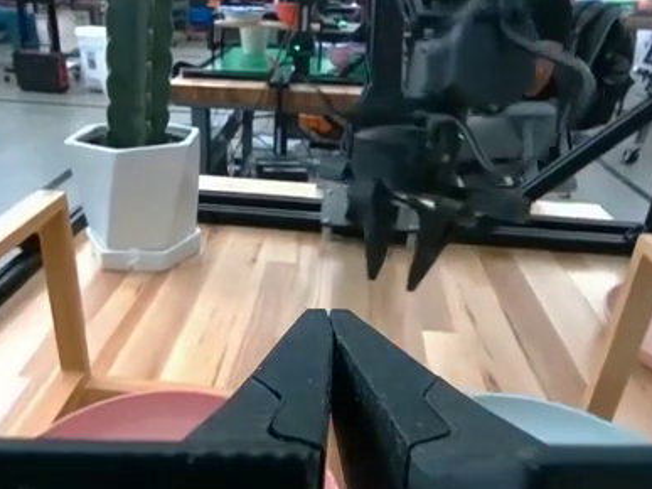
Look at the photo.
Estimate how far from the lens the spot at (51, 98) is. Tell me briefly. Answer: Its depth is about 4466mm.
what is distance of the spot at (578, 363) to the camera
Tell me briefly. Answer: Approximately 505mm.
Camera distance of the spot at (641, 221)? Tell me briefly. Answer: 716mm or so.
